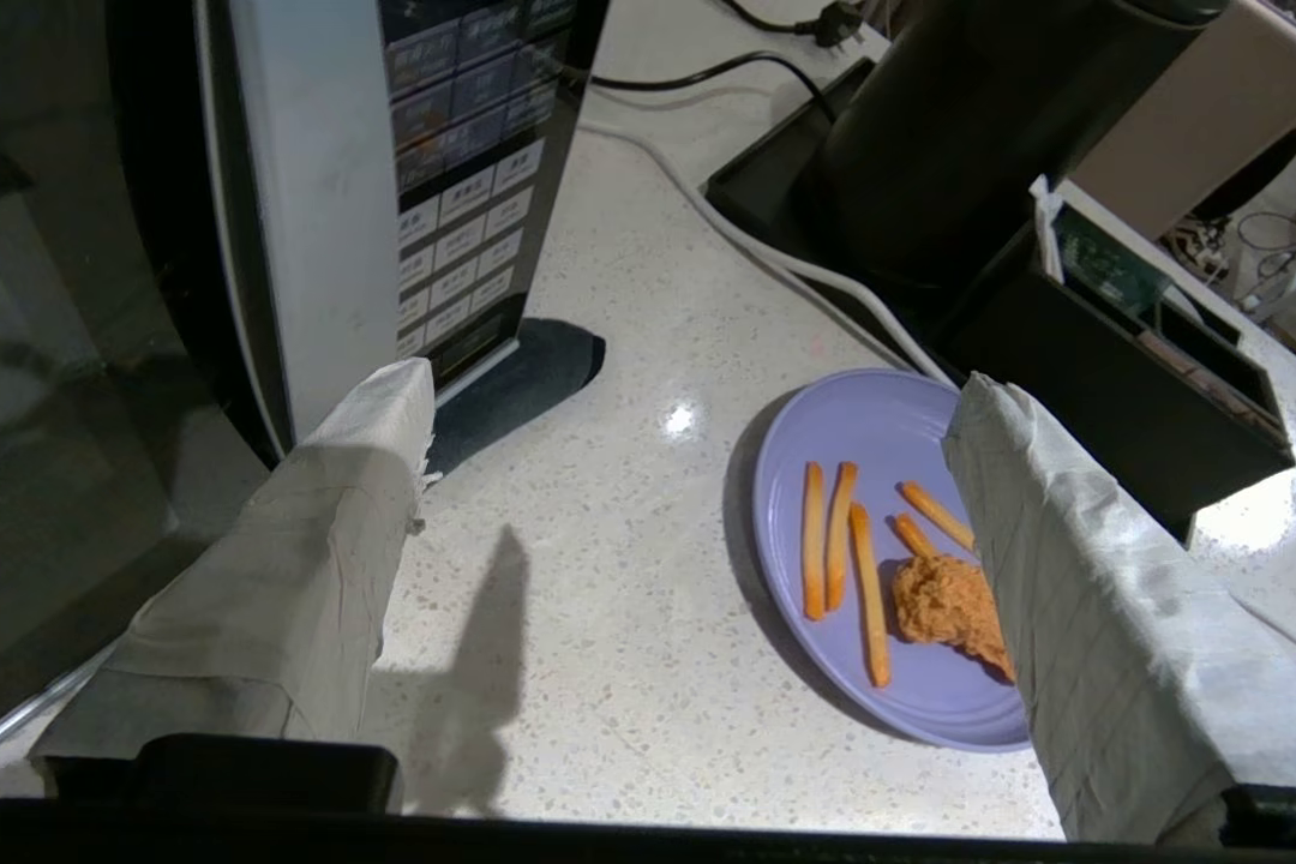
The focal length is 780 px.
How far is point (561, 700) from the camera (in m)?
0.302
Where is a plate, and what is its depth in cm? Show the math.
Location: (869, 418)
Opposite edges: (837, 375), (912, 736)
Size in pixels = √((912 - 837)² + (736 - 375)²) = 369 px
Real size ≈ 16.6 cm
Distance = focal length · real size / size in pixels = 780 · 16.6 / 369 = 35.1 cm
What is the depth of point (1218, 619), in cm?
8.0
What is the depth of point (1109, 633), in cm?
8.3
